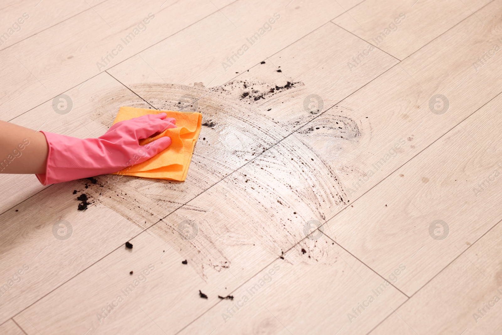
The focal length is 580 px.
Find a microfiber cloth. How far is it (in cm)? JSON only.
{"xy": [173, 152], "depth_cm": 108.8}
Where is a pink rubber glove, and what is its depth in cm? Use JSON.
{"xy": [104, 149], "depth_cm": 105.0}
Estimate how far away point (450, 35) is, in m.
1.283
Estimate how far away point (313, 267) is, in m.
0.952
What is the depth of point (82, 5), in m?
1.392
